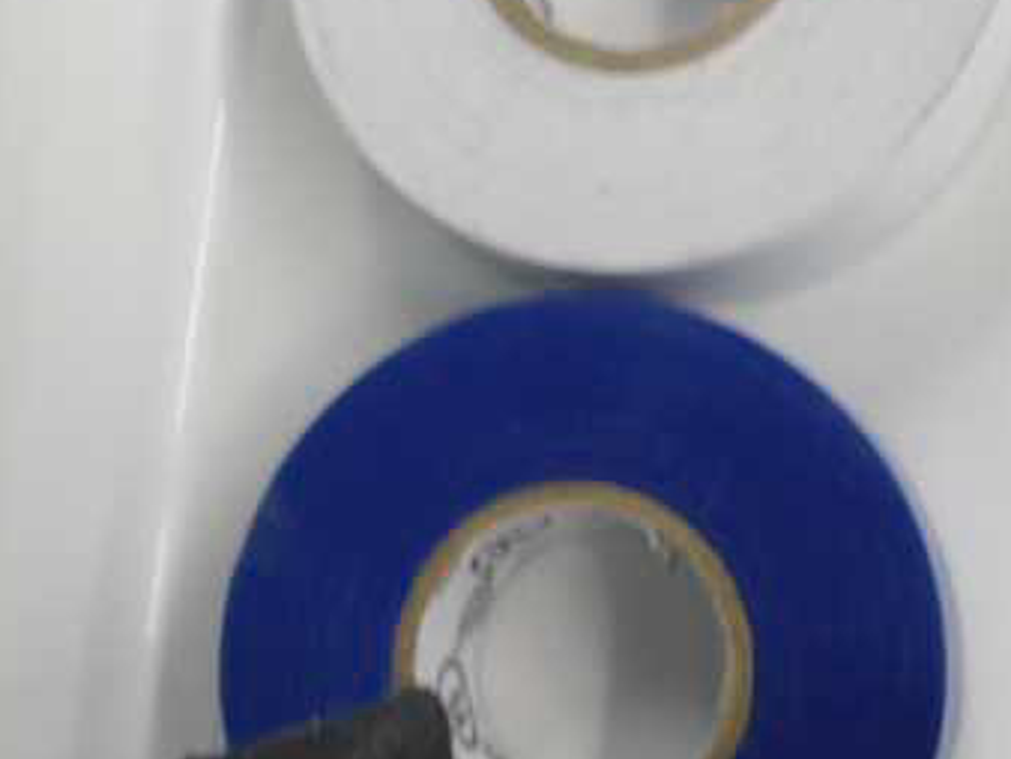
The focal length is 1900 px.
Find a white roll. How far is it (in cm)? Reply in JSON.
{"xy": [677, 192], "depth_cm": 18.3}
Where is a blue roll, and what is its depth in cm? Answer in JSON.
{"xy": [824, 643], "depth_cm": 18.7}
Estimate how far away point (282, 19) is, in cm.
21.3
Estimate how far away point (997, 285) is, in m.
0.200
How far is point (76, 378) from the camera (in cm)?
20.7
